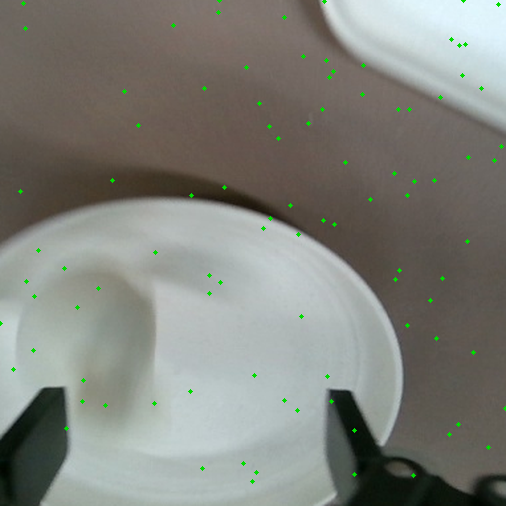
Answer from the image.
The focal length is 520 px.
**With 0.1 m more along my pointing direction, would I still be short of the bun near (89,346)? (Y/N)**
N.

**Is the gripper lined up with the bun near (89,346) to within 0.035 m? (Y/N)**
N.

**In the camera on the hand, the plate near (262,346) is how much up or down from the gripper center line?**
0.005 m up.

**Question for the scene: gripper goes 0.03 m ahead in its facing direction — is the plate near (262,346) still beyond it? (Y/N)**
Y.

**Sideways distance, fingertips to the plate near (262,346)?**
0.026 m to the right.

